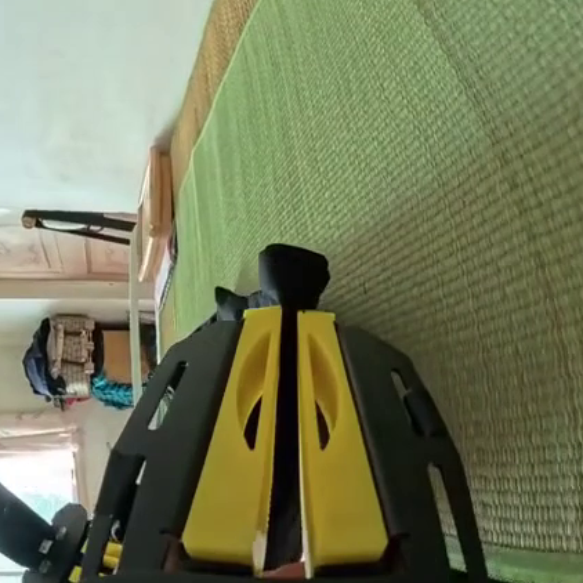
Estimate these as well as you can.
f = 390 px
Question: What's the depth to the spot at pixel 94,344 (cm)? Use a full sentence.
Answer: The spot at pixel 94,344 lies at roughly 333.6 cm from the camera.

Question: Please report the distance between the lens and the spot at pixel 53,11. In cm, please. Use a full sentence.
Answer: The camera is separated from the spot at pixel 53,11 by 83.2 cm.

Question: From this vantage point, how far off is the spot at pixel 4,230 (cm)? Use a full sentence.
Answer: In this image, the depth of the spot at pixel 4,230 is roughly 207.7 cm.

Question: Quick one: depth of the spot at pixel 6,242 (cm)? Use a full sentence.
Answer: The camera sees the spot at pixel 6,242 at a depth of 222.6 cm.

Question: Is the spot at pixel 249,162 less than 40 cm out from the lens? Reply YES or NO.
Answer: NO

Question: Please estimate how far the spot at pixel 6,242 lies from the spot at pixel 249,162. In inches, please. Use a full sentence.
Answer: From the spot at pixel 6,242 to the spot at pixel 249,162 it is 94.1 in.

